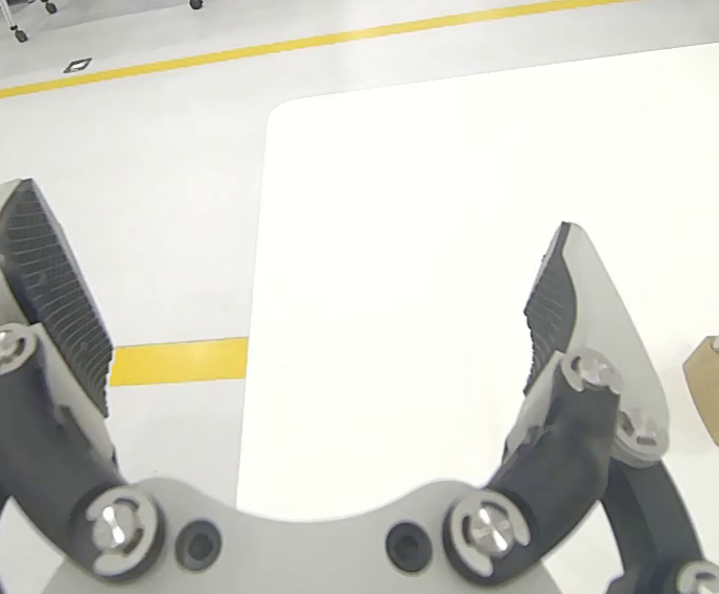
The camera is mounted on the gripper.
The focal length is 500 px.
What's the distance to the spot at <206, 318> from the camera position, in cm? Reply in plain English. The image puts the spot at <206, 318> at a depth of 130 centimeters.
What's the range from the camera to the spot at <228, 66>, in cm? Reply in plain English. The camera sees the spot at <228, 66> at a depth of 205 centimeters.
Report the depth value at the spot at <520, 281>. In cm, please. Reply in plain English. The spot at <520, 281> has a depth from the camera of 34 centimeters.
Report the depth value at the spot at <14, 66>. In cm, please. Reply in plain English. The camera sees the spot at <14, 66> at a depth of 234 centimeters.
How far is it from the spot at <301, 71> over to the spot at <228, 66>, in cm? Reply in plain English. The actual distance between the spot at <301, 71> and the spot at <228, 66> is close to 36 centimeters.
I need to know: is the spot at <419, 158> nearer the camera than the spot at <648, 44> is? yep
